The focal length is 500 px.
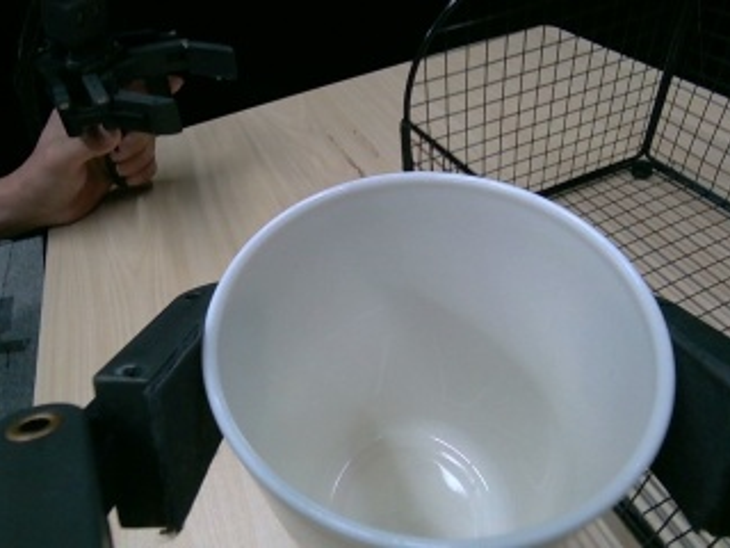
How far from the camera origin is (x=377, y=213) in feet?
0.300

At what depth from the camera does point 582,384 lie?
85 mm

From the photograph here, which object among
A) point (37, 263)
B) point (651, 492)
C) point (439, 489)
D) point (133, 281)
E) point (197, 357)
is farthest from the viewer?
point (37, 263)

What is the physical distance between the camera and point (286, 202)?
414mm

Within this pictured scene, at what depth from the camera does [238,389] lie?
75 mm

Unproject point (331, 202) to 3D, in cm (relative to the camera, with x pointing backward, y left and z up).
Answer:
(-8.7, 0.6, 1.3)

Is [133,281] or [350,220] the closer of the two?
[350,220]

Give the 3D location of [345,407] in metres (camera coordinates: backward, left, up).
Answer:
(-0.115, 0.004, -0.031)

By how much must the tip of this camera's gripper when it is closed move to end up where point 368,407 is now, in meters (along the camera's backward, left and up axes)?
(-0.009, 0.009, -0.026)

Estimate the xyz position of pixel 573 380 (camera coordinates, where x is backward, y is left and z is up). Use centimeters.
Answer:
(-8.7, -3.7, -1.9)

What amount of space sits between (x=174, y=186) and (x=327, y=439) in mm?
396

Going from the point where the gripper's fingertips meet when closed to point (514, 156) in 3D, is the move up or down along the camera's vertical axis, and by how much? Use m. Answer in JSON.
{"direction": "up", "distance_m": 0.106}

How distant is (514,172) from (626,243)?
0.109 metres

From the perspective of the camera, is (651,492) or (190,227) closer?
(651,492)

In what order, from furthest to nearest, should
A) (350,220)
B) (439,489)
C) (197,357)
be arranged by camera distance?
(439,489) > (350,220) > (197,357)

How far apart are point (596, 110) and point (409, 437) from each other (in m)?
0.418

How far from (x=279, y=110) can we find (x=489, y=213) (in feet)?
1.610

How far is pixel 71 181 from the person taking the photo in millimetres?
381

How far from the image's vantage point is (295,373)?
96mm

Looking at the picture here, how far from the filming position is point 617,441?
0.071 meters

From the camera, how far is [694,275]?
0.986 feet

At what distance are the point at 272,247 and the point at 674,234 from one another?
330mm

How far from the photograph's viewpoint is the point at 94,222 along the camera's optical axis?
42.5 cm

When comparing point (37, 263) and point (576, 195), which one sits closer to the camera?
point (576, 195)

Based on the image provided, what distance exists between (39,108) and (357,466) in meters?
0.403

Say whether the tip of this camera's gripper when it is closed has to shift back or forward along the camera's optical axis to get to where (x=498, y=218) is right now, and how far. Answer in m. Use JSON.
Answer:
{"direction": "back", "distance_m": 0.024}

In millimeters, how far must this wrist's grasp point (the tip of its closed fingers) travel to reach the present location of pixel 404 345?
10
